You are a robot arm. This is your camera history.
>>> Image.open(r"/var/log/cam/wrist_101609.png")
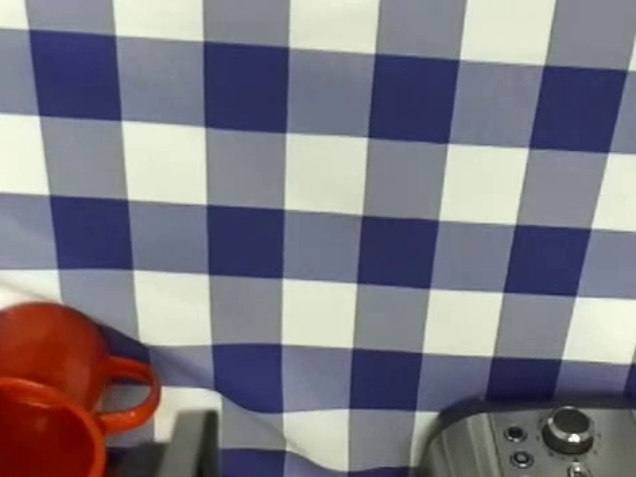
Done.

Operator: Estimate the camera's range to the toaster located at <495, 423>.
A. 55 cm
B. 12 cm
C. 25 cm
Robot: A.
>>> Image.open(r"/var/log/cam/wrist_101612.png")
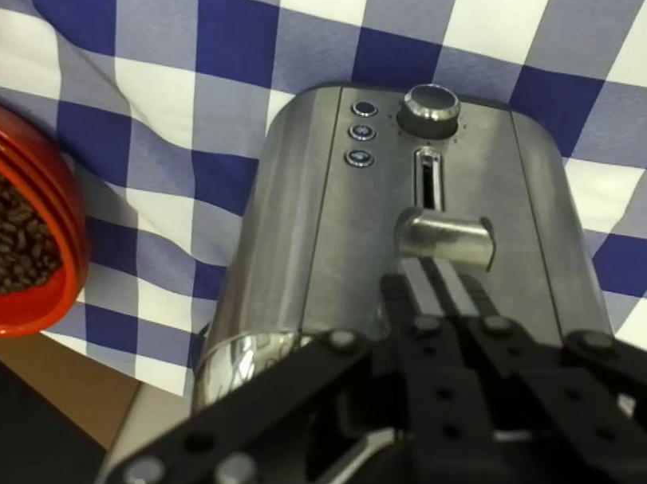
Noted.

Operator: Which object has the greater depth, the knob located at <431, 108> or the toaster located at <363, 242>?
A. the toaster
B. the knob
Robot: B.
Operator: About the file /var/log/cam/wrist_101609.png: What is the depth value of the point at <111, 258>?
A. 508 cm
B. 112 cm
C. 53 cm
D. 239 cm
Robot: C.
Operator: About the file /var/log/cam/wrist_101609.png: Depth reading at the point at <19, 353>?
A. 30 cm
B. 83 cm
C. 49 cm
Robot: C.
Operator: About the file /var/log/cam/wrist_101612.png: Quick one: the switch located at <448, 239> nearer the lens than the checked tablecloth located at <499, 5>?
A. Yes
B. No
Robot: A.
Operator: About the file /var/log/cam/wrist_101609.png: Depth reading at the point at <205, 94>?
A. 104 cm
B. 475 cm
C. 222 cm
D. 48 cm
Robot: D.
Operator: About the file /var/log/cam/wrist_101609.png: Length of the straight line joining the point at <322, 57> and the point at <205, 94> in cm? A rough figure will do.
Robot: 6 cm
